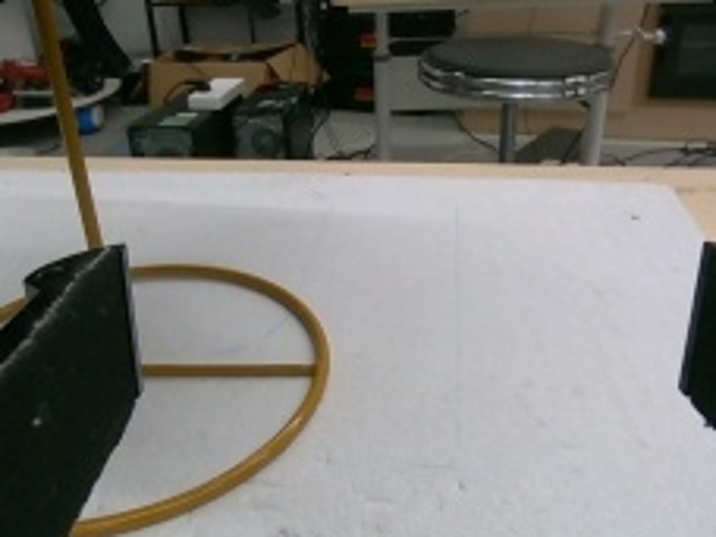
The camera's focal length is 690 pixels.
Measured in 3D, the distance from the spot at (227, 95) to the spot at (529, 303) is 160.5 cm.
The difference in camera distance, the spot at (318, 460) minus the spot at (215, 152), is -150.9 cm.
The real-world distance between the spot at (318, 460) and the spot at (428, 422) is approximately 4.0 cm.
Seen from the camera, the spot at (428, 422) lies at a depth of 22.9 cm.
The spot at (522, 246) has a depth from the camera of 34.1 cm.
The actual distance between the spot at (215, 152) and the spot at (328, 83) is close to 130.8 cm.
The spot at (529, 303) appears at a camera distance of 29.5 cm.
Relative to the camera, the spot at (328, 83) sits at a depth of 290.9 cm.
